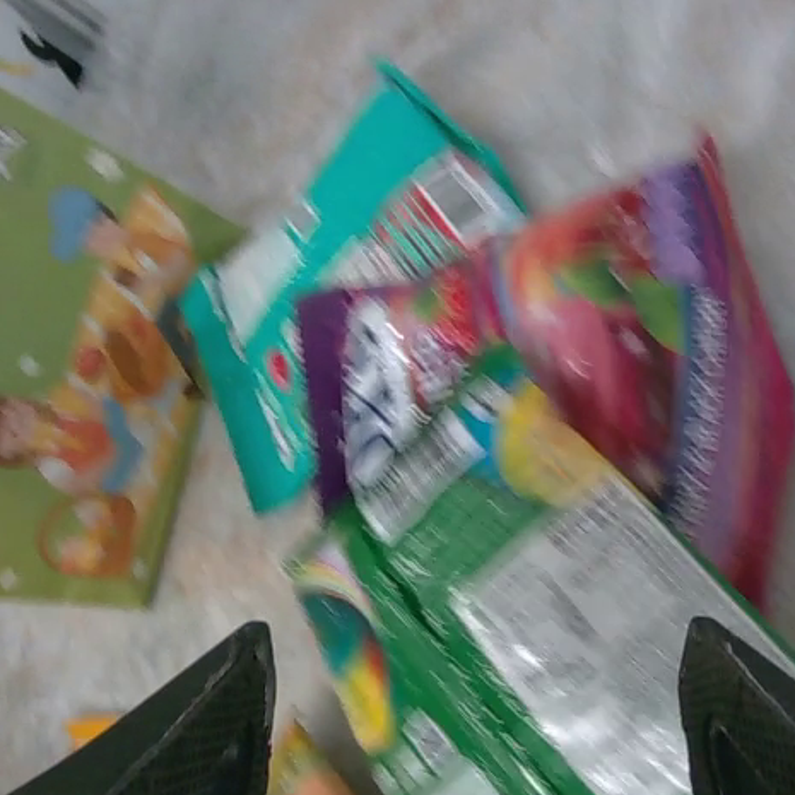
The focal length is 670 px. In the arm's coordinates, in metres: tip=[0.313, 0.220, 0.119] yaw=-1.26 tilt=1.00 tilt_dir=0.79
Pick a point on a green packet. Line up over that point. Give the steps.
Green packet: at (554, 585)
Going straight down, the gripper lands at: (634, 664)
Offset right in the picture ≈ -0.015 m
Offset up in the picture ≈ 0.016 m
Picture right, in the arm's axes = (cos(yaw), sin(yaw)) = (cos(-1.26), sin(-1.26)) = (0.306, -0.952)
Picture up, in the arm's axes = (-sin(yaw), cos(yaw)) = (0.952, 0.306)
Move = offset right × picture right + offset up × picture up = -0.015 × (0.306, -0.952) + 0.016 × (0.952, 0.306) = (0.011, 0.019) m
Target = tip + move = (0.313, 0.220) + (0.011, 0.019) = (0.324, 0.239) m
Distance to move = √(0.011² + 0.019²) = 0.022 m
Lined up before the move (within 0.02 m)? 0.022 ≥ 0.02, so no
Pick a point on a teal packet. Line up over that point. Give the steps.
Teal packet: at (411, 192)
Going straight down, the gripper lands at: (634, 664)
Offset right in the picture ≈ -0.079 m
Offset up in the picture ≈ 0.169 m
Picture right, in the arm's axes = (cos(yaw), sin(yaw)) = (cos(-1.26), sin(-1.26)) = (0.306, -0.952)
Picture up, in the arm's axes = (-sin(yaw), cos(yaw)) = (0.952, 0.306)
Move = offset right × picture right + offset up × picture up = -0.079 × (0.306, -0.952) + 0.169 × (0.952, 0.306) = (0.137, 0.127) m
Target = tip + move = (0.313, 0.220) + (0.137, 0.127) = (0.450, 0.347) m
Distance to move = √(0.137² + 0.127²) = 0.187 m
Lined up before the move (within 0.02 m)? 0.187 ≥ 0.02, so no
